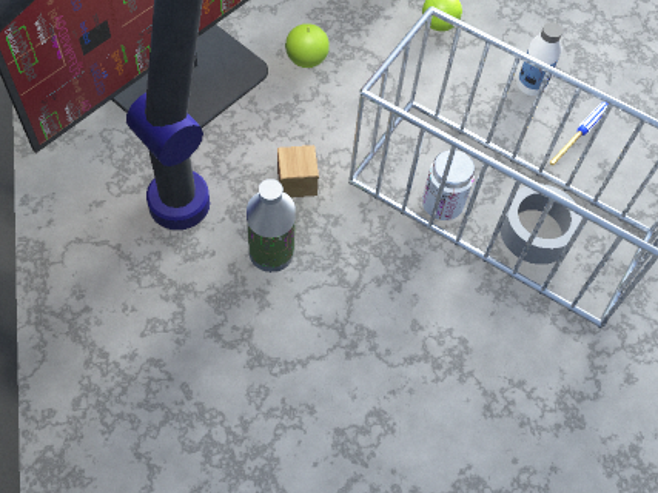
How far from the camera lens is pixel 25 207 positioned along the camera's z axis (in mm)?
1228

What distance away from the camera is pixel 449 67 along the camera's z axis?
4.022ft

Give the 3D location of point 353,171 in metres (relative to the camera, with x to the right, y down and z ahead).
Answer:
(0.036, -0.109, 1.245)

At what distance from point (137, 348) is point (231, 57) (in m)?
0.50

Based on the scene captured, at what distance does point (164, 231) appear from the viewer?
4.004ft

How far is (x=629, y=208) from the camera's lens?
1236 mm

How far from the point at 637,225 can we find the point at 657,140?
0.17m

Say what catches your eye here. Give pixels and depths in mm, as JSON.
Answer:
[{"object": "jar", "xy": [452, 187], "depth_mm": 1171}, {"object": "bottle", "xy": [543, 51], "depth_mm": 1290}]

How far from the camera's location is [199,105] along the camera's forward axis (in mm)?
1318

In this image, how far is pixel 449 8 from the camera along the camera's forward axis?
4.526ft

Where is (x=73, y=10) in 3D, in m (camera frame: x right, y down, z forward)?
(-0.315, -0.291, 1.047)

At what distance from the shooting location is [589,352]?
116.4 cm

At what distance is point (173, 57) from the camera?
95.4cm
